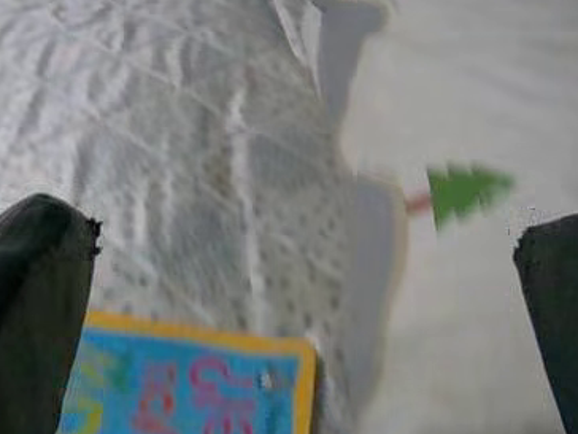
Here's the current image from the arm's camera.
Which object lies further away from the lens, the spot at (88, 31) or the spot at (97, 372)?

I'd go with the spot at (88, 31).

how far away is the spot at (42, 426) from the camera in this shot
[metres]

Looks like 0.081 m.

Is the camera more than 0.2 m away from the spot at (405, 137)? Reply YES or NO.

YES.

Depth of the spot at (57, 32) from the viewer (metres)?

Roughly 0.724 m.

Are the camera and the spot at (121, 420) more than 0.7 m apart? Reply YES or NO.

NO.

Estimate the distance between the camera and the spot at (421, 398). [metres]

That's 0.307 m.

